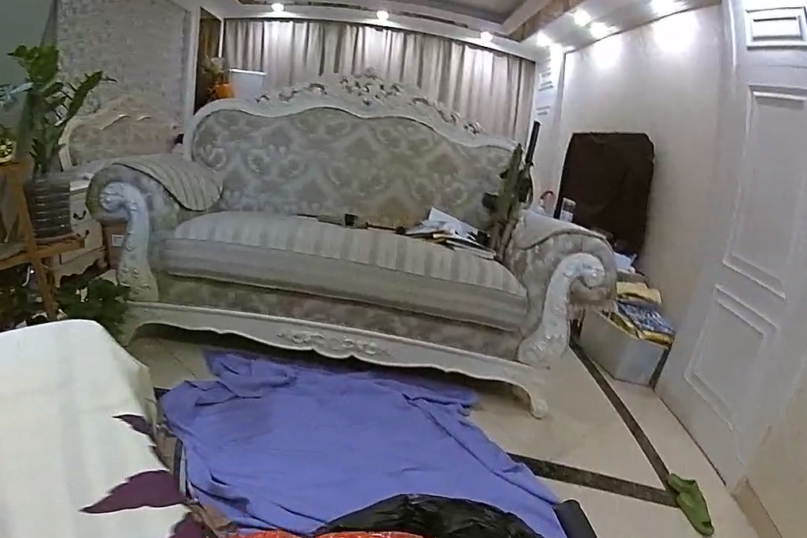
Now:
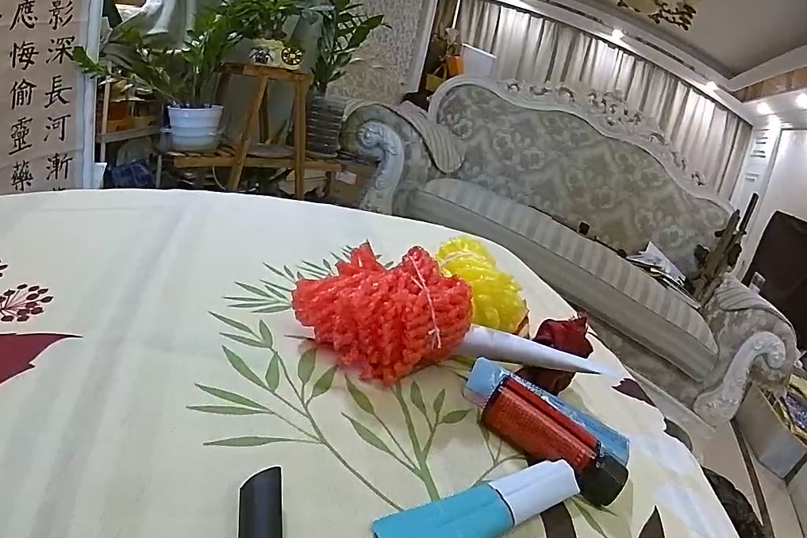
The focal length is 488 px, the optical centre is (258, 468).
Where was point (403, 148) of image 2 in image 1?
[144, 201]
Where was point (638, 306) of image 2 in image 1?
[423, 279]
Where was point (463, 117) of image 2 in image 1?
[214, 147]
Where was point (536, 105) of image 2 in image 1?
[287, 111]
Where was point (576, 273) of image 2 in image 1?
[346, 268]
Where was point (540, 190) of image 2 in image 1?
[305, 194]
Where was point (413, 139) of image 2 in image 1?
[152, 188]
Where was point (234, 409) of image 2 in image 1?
out of view
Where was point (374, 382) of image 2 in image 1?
out of view
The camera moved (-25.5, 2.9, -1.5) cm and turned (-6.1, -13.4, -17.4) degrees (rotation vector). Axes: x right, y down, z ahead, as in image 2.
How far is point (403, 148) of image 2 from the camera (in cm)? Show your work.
In image 1: (144, 201)
Lens distortion: too large to triangulate
Depth ≈ 139.8 cm
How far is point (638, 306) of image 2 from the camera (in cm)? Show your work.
In image 1: (423, 279)
Lens distortion: too large to triangulate
Depth ≈ 118.0 cm
